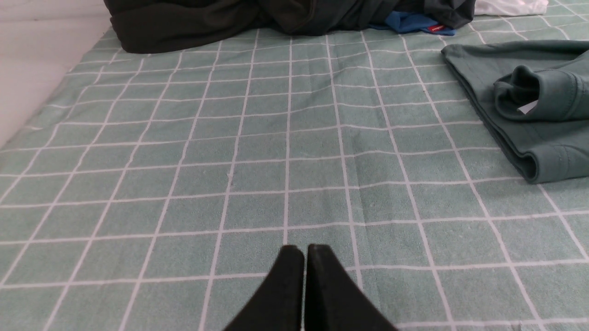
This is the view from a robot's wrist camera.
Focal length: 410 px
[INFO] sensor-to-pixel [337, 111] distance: 41.2 centimeters.
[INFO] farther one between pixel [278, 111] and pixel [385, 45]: Pixel [385, 45].
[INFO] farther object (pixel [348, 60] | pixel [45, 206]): Pixel [348, 60].
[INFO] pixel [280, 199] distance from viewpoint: 32.5 centimeters.
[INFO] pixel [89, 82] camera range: 50.8 centimeters.
